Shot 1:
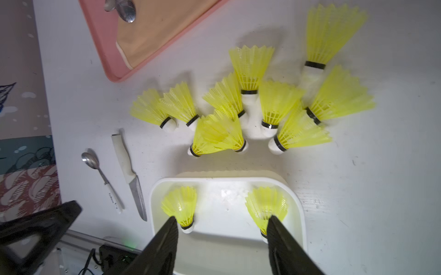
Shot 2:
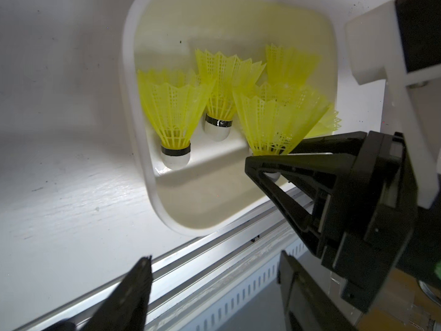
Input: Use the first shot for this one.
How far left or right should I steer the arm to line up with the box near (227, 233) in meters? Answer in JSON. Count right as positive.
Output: {"right_m": 0.013}
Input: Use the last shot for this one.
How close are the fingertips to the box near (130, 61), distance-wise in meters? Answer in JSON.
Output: {"answer_m": 0.104}
